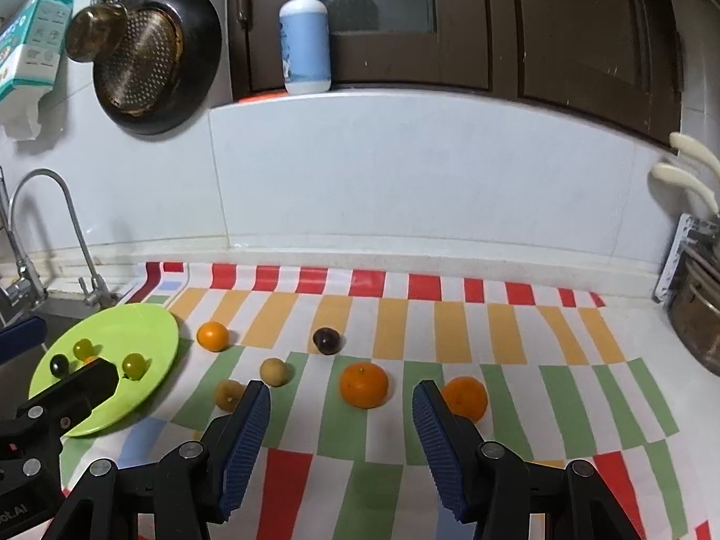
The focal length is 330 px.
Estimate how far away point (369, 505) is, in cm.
19.6
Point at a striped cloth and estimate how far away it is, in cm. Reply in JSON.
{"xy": [340, 531], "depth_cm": 17.9}
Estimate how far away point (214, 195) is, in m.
0.417
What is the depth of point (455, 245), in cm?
41.0
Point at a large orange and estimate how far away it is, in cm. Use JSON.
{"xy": [363, 383], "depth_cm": 25.9}
